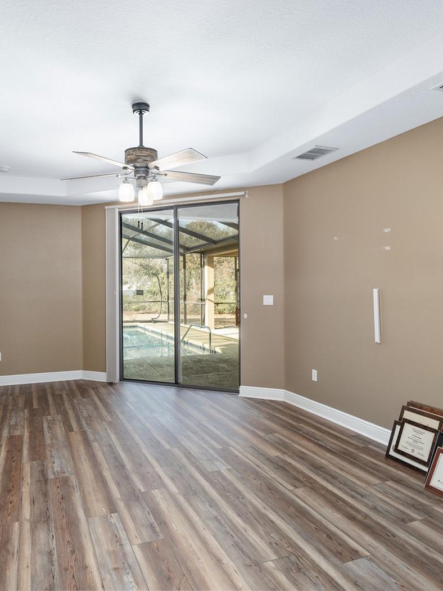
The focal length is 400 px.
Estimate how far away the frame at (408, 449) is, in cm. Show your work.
Opposite edges: (390, 436), (434, 451)
True size ≈ 33.9 cm
Size in pixels = √((434 - 390)² + (451 - 436)²) = 46 px
Distance = focal length · true size / size in pixels = 400 · 33.9 / 46 = 294.8 cm
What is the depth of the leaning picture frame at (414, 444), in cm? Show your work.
Opposite edges: (393, 437), (432, 453)
True size ≈ 30.9 cm
Size in pixels = √((432 - 393)² + (453 - 437)²) = 42 px
Distance = focal length · true size / size in pixels = 400 · 30.9 / 42 = 294.3 cm
